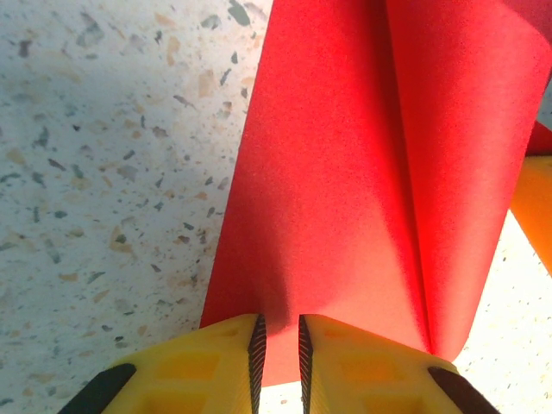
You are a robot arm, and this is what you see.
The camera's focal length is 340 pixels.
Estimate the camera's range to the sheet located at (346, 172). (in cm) 8.7 cm or so.
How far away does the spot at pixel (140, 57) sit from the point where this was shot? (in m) It's 0.061 m away.
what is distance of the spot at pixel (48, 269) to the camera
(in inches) 2.6 in or so.
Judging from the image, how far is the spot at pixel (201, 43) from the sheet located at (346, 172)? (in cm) roughly 4.6 cm
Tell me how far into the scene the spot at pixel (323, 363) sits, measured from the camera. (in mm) I'd estimate 64 mm.
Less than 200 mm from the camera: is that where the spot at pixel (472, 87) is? yes
